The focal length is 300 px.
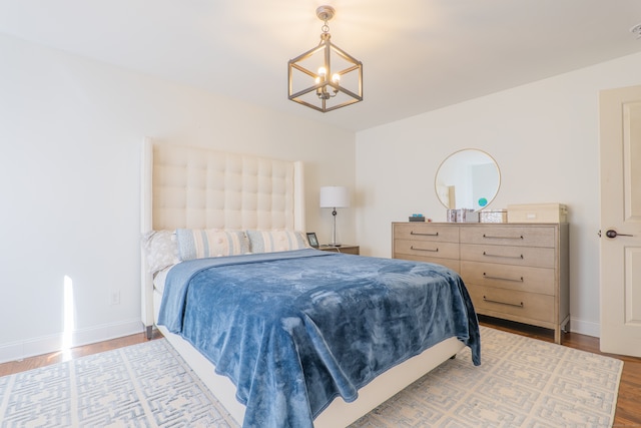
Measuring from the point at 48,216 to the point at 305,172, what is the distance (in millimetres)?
2711

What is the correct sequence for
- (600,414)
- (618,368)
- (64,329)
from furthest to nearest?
(64,329) > (618,368) > (600,414)

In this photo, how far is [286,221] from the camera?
3756mm

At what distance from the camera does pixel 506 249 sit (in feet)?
9.18

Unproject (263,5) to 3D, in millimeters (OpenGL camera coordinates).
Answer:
(-364, 1341, -1935)

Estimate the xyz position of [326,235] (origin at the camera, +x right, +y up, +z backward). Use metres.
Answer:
(0.08, -0.31, -4.39)

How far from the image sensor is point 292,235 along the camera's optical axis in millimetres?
3314

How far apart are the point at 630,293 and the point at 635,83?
5.74 feet

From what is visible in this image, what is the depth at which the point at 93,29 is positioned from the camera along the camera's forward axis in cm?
218

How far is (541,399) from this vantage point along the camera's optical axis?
171cm

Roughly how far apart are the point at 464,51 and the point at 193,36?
7.06 feet

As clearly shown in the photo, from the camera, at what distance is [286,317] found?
4.00ft

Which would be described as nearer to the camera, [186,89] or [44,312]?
[44,312]

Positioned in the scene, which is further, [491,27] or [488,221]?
[488,221]

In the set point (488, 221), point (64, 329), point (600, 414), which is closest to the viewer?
point (600, 414)

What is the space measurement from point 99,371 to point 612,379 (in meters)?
3.37

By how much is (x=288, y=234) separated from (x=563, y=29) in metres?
2.86

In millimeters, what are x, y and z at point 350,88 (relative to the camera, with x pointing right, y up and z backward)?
(313, 1328, -3188)

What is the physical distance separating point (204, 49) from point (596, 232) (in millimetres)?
3756

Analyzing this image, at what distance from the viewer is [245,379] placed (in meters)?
1.22

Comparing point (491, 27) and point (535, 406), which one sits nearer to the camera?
point (535, 406)

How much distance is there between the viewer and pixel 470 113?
350cm

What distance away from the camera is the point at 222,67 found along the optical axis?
2.73 meters
